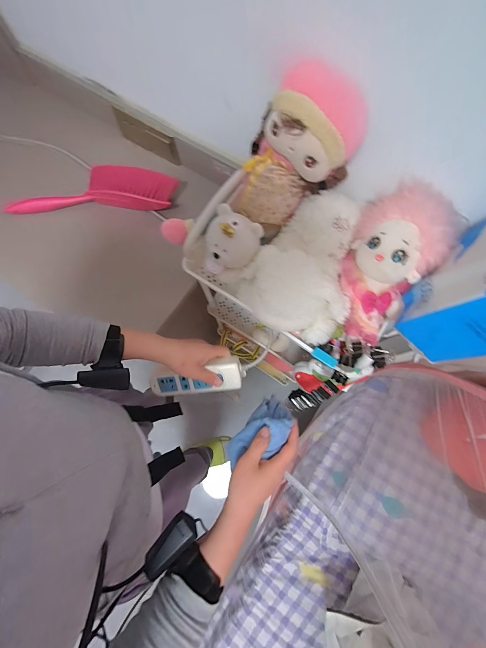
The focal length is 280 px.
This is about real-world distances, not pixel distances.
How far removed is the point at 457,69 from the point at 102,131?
81.0cm

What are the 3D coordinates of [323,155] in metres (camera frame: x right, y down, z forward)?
(0.104, -0.218, 0.367)

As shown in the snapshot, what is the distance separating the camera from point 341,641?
54.8cm

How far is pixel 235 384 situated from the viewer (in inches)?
20.13

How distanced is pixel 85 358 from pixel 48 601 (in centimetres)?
27.4

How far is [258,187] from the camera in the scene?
0.465m

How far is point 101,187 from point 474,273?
0.672 meters

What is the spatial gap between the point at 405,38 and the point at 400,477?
886mm

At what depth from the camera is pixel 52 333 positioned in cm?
37.2

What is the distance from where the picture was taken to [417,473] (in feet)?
2.193

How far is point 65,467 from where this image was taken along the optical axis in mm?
239

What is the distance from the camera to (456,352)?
37.2 centimetres

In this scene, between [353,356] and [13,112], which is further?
[13,112]

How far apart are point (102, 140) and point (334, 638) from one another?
49.40 inches

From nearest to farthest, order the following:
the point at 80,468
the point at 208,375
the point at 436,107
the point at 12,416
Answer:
1. the point at 12,416
2. the point at 80,468
3. the point at 208,375
4. the point at 436,107

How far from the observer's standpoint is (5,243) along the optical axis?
69.7 centimetres

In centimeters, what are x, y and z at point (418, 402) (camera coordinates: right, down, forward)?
(44.6, 19.9, 71.8)

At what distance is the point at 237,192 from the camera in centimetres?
51.4

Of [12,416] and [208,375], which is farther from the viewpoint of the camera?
[208,375]

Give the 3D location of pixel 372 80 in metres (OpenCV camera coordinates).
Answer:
(0.258, -0.484, 0.563)

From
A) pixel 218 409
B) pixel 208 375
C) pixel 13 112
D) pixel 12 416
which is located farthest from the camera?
pixel 218 409

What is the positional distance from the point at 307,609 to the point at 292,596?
0.040 meters

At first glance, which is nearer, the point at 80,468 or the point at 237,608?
the point at 80,468
